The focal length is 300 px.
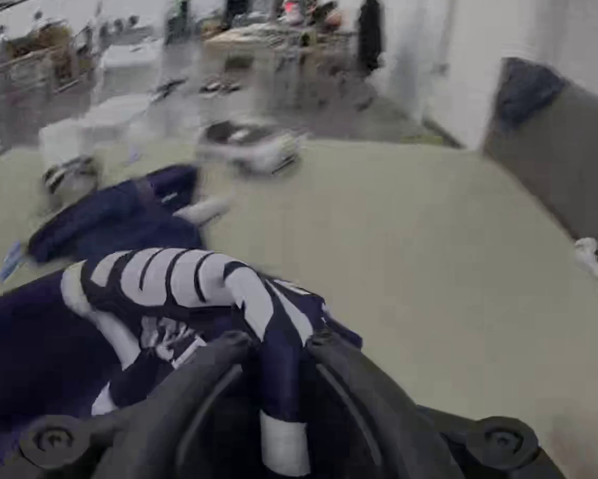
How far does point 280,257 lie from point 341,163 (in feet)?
1.355

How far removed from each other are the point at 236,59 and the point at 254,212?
4.360 metres

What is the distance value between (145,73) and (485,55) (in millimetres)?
2210

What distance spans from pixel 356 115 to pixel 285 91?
99.8 centimetres

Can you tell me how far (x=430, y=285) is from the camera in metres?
0.504

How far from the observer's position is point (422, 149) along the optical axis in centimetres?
97.6

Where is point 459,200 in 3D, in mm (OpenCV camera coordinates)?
(431, -92, 728)

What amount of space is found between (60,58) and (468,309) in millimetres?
5843

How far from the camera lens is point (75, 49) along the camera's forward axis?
132.32 inches

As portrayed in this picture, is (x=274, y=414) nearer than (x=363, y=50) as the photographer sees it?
Yes

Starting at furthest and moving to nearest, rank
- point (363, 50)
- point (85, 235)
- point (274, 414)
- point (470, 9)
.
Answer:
point (363, 50), point (470, 9), point (85, 235), point (274, 414)

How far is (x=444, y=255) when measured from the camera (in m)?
0.564

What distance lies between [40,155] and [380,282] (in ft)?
3.805

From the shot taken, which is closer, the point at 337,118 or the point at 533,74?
the point at 533,74

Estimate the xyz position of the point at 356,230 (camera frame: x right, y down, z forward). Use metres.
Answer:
(0.117, -0.017, 0.604)

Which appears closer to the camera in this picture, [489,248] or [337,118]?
[489,248]

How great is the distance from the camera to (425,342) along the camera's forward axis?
0.418 metres

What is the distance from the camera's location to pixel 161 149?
834 mm

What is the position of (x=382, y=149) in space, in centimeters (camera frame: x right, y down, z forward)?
(28.1, -29.1, 94.0)

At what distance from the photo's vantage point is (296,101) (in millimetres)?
2824

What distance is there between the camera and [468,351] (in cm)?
40.5

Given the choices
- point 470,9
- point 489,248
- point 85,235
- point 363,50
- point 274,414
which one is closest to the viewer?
point 274,414

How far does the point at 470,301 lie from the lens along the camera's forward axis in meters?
0.477
